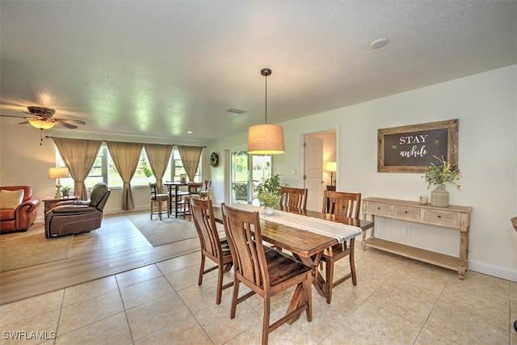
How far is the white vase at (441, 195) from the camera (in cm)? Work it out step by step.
Opposite edges: (440, 184), (440, 207)
Actual size ~ 28.5 cm
Apparent size = 207 - 184 = 23 px
Focal length ~ 210 px
Distance from the camera = focal length * actual size / apparent size = 210 * 28.5 / 23 = 260.2 cm
